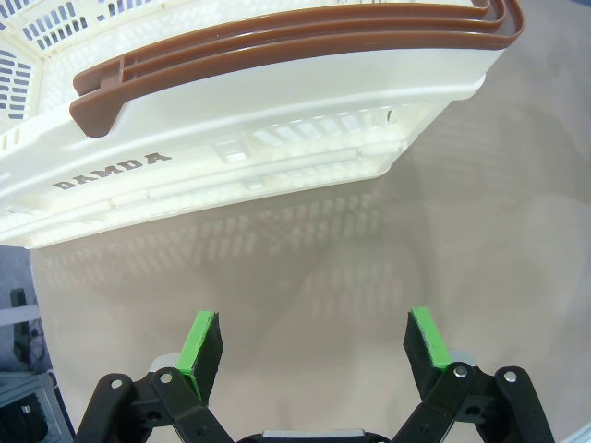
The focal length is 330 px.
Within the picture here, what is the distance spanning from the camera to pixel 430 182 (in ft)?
0.923

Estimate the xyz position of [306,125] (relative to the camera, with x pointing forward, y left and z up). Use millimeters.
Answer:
(152, -5, 48)

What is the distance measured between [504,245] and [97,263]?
38.8 cm

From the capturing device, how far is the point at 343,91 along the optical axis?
11.1 centimetres

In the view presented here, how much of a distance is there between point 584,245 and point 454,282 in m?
0.180

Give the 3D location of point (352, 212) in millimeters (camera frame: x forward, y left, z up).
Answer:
(281, -49, 12)

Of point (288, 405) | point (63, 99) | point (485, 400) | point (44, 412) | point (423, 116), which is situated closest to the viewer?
point (485, 400)

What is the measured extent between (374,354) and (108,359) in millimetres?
250

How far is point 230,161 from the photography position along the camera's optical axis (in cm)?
18.1

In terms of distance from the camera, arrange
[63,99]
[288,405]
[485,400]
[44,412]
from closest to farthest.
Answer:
[485,400] → [288,405] → [63,99] → [44,412]

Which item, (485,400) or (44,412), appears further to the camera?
(44,412)

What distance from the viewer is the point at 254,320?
0.275m

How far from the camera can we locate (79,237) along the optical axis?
0.934 feet

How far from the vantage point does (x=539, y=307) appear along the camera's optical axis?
26.7cm

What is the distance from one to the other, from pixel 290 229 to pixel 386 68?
0.631 ft

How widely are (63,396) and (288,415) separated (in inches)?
9.77

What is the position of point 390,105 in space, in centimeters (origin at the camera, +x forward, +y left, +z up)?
(12.5, -3.8, 4.9)

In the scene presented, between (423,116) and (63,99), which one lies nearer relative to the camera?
(423,116)

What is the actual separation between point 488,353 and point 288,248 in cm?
21.4

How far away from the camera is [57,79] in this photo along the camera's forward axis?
0.988 feet

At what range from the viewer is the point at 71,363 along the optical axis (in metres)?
0.273

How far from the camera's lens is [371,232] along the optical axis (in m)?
0.279
